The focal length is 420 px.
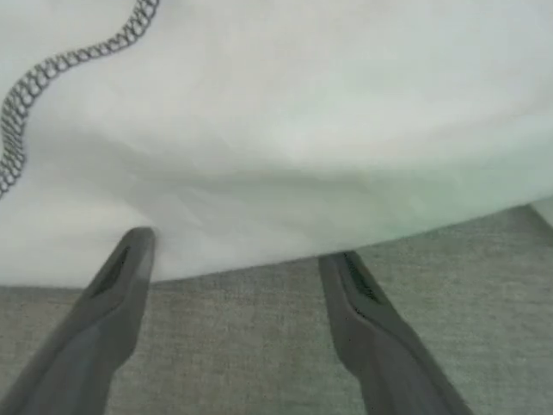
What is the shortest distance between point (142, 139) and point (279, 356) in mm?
63

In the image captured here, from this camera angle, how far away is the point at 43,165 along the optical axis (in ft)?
0.33

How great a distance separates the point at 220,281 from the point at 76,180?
45 mm

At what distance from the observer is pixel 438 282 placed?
110 mm

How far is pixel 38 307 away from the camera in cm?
11.1

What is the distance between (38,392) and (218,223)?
0.172 ft

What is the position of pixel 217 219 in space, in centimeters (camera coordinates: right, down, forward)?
(-1.4, 0.3, 10.0)

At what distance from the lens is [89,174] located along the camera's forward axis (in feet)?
0.32

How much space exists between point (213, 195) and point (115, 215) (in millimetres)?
27

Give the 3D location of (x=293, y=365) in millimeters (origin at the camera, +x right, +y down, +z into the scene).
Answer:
(4, 39, 108)

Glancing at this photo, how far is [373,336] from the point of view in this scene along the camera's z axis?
7.9 cm

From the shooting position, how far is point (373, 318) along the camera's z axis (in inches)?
3.24

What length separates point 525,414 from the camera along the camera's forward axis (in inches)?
4.13

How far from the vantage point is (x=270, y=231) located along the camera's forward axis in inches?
3.93

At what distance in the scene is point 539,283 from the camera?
10.9 cm

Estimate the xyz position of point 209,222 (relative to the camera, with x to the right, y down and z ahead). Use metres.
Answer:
(-0.016, 0.004, 0.101)

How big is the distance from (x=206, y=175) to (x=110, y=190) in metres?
0.03

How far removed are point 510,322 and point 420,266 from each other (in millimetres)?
24
